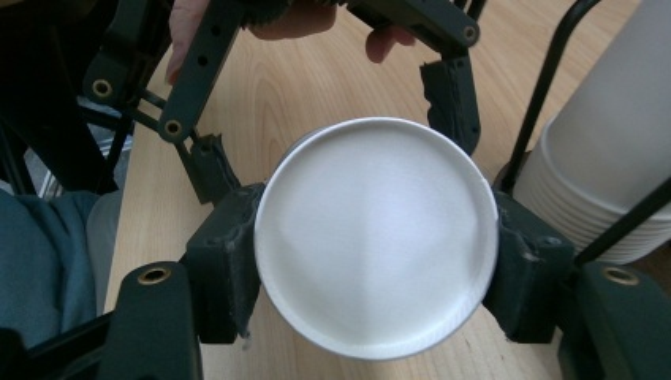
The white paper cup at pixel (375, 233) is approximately 56mm in width.
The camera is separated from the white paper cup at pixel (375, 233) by 82mm.
